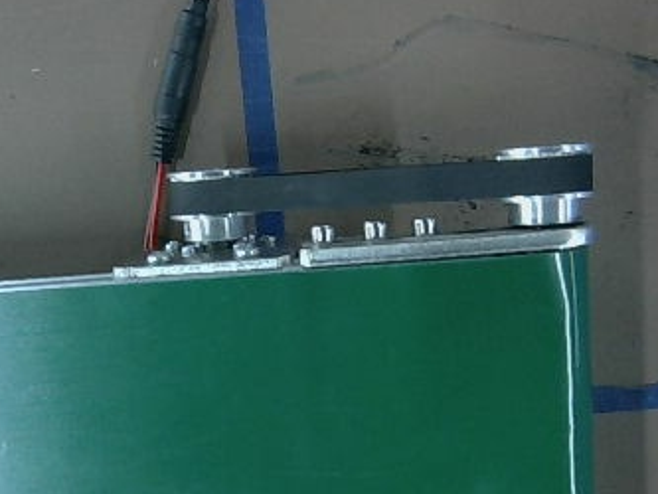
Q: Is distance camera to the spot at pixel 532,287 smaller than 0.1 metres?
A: No
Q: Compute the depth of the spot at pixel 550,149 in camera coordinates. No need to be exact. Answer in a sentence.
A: Seen from the camera, the spot at pixel 550,149 lies at a depth of 0.25 metres.
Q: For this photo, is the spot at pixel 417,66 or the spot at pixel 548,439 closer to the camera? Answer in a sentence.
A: Of the spot at pixel 548,439 and the spot at pixel 417,66, the one nearer the lens is the spot at pixel 548,439.
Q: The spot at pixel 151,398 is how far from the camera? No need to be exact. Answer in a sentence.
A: The spot at pixel 151,398 appears at a camera distance of 0.25 metres.
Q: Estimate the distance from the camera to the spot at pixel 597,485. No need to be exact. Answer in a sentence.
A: The distance from the camera to the spot at pixel 597,485 is 0.33 metres.
